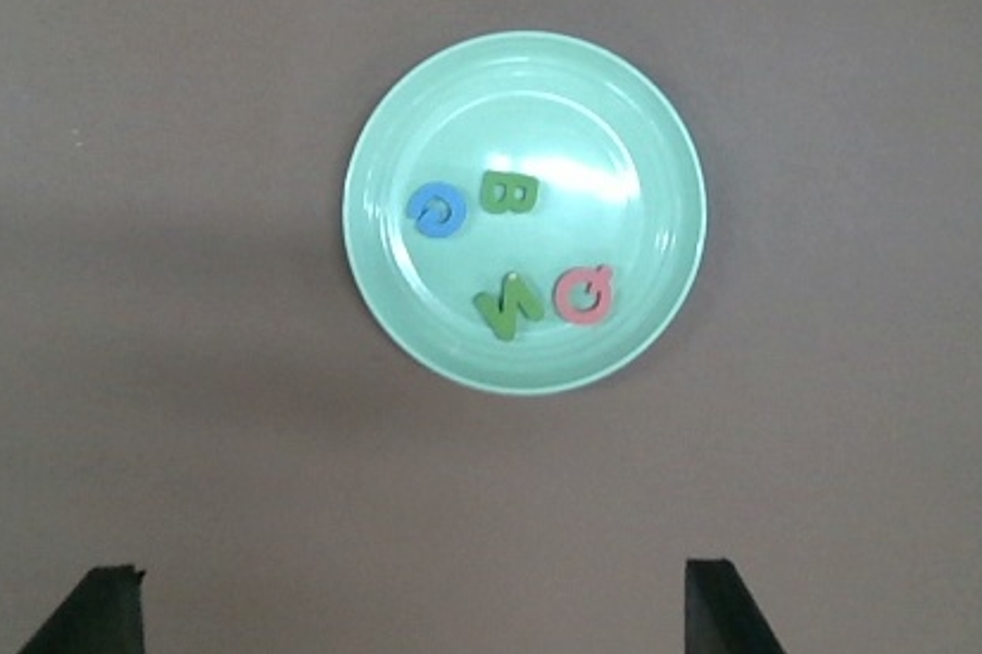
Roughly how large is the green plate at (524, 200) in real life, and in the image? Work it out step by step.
True span ≈ 20.0 cm
Edge pixels: (524, 32), (524, 393)
Apparent span = 393 - 32 = 361 px
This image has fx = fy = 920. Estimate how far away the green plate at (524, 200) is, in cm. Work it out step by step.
Distance = focal length · true span / apparent span = 920 · 20.0 / 361 = 51.0 cm
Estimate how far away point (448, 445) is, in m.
0.535
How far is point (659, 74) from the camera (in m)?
0.520
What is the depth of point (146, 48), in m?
0.529
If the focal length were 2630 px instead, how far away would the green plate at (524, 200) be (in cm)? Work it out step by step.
Distance = focal length · true span / apparent span = 2630 · 20.0 / 361 = 145.7 cm
